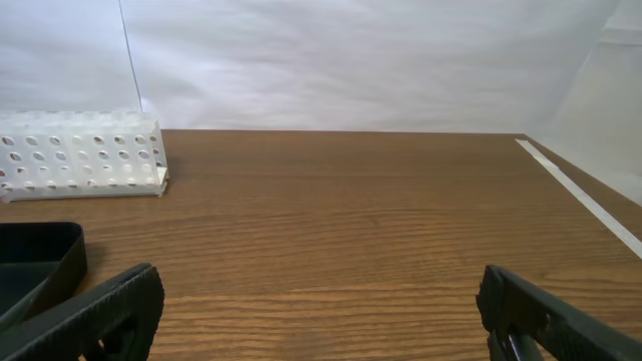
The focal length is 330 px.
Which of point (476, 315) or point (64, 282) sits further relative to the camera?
point (476, 315)

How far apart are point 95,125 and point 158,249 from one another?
16.4 cm

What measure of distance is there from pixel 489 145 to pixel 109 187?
64.5 cm

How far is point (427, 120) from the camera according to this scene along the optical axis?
2.184ft

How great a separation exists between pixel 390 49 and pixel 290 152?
0.840 feet

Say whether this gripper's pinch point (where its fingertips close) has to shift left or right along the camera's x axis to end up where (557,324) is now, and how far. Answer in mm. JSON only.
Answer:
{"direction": "right", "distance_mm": 49}

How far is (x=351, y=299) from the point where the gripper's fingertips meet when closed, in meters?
0.224

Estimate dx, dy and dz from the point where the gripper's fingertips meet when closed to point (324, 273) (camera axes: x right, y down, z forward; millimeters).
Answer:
(5, 60, 234)

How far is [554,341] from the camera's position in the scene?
2.67 inches

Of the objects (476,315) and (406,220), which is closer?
(476,315)

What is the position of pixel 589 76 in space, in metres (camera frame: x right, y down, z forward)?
(0.529, -0.210, 0.638)

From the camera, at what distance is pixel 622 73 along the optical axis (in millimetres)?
585

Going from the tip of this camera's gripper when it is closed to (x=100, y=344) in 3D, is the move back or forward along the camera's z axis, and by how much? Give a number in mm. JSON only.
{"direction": "back", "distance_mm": 25}

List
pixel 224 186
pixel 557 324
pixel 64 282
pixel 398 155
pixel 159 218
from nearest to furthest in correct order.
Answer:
pixel 557 324 → pixel 64 282 → pixel 159 218 → pixel 224 186 → pixel 398 155

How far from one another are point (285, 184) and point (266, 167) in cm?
5.4

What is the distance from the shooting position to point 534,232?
417 millimetres

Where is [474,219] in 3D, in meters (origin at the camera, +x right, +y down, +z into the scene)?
(0.206, 0.047, 0.433)

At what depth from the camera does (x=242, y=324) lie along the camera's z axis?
276mm

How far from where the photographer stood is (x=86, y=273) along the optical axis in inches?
12.16

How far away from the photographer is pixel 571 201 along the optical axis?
0.490m

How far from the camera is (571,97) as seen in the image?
67.5cm

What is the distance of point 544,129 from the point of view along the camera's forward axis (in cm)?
71.8

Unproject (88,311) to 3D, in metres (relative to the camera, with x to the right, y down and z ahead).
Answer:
(-0.051, 0.028, 0.072)

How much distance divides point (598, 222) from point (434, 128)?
0.319 meters

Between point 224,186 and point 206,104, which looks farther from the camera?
point 206,104

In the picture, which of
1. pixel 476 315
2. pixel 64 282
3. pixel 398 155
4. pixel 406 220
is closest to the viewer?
pixel 64 282

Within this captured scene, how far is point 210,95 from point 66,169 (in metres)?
0.260
